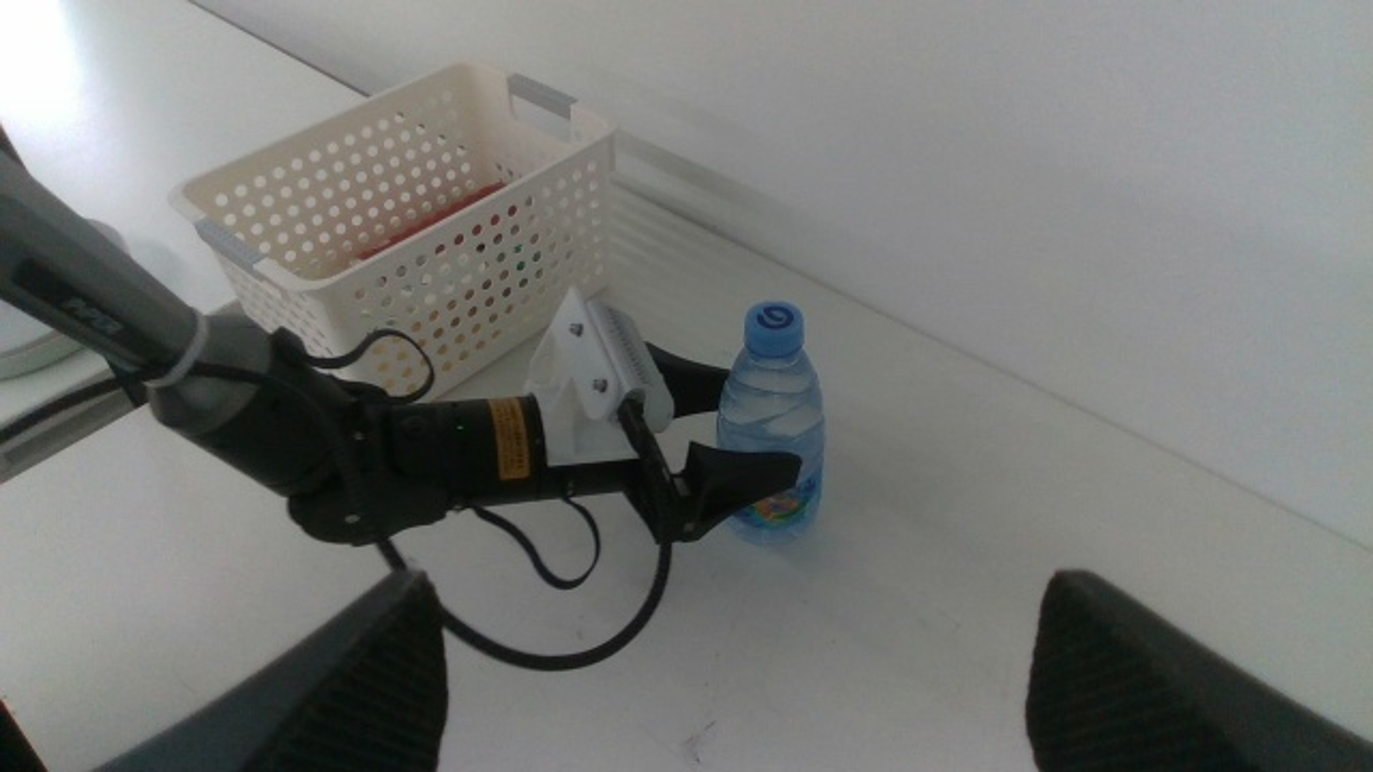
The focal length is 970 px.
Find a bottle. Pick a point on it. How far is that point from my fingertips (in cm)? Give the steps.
Where the fingertips would meet: at (740, 643), depth ≈ 11.9 cm
Bottle: at (771, 432), depth ≈ 52.3 cm
Ahead = object depth − fingertip depth = 52.3 − 11.9 = 40.4 cm
Right of the fingertips ≈ 3.9 cm
Down from the fingertips ≈ -0.6 cm
Distance = √(ahead² + right² + down²) = √(40.4² + 3.9² + (-0.6)²) = 40.6 cm
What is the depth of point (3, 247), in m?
0.305
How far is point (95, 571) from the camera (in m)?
0.609
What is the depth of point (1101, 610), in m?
0.104
